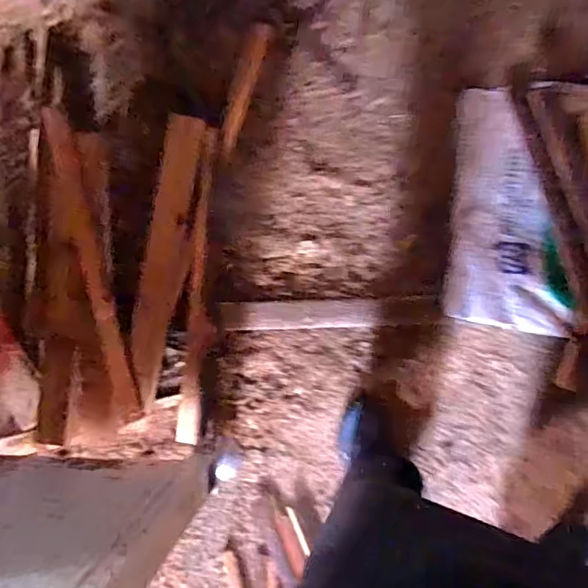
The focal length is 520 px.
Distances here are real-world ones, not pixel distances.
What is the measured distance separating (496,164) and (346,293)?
0.312 metres

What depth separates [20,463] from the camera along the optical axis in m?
0.825

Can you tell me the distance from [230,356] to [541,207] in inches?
21.68

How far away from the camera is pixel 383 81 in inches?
33.49

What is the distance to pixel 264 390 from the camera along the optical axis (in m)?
0.888

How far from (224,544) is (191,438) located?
21.9cm

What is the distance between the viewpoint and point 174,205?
0.859 m

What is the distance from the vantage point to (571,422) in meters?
0.792

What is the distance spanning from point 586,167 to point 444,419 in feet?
1.485

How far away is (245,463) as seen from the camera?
899 millimetres

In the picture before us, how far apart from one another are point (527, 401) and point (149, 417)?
61.9 cm

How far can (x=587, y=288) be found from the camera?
0.753 meters

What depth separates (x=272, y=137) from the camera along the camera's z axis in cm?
86.6

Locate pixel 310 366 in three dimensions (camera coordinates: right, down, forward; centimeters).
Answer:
(2.9, 12.3, 87.5)

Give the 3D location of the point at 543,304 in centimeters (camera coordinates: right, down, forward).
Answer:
(38.4, 1.7, 77.5)

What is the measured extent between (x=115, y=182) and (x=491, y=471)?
791 millimetres

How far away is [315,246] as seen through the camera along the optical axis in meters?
0.853

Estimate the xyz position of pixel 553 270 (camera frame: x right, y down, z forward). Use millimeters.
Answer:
(401, -36, 779)
